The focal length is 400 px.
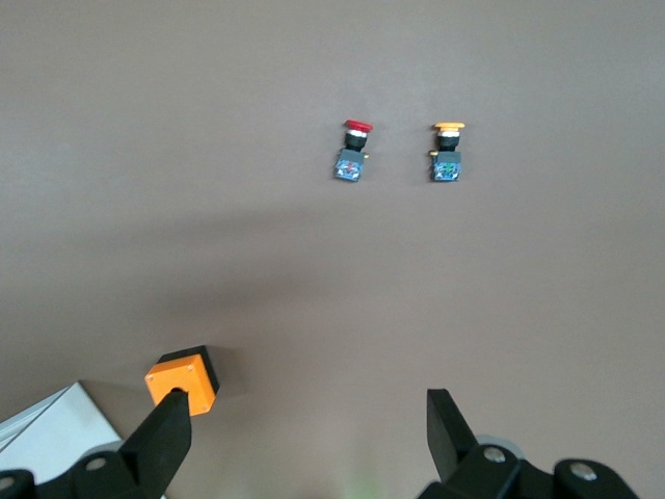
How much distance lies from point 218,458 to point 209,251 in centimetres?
35.4

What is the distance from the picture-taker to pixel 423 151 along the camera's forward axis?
56.3cm

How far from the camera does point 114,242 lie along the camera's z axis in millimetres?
578

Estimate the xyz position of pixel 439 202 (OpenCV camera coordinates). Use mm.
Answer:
(150, -70, 579)

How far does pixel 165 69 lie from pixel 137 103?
0.196 feet

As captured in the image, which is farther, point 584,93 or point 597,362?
point 597,362

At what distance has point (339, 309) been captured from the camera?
2.003 ft

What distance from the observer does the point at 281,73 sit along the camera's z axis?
53.5 cm

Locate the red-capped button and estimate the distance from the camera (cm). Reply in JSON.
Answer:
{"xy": [354, 152], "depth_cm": 53.6}

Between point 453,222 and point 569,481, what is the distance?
51.6 cm

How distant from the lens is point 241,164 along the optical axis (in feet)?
1.836

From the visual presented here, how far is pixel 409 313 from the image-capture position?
2.018 feet

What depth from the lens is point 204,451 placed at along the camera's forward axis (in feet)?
2.160

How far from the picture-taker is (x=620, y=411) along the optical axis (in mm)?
664

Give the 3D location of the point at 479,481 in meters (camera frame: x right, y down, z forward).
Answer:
(0.034, 0.055, 0.095)

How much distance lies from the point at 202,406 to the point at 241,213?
0.282 metres

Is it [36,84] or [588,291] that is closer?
[36,84]

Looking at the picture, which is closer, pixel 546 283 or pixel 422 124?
pixel 422 124

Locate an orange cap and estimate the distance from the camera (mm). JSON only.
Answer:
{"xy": [449, 152], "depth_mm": 539}
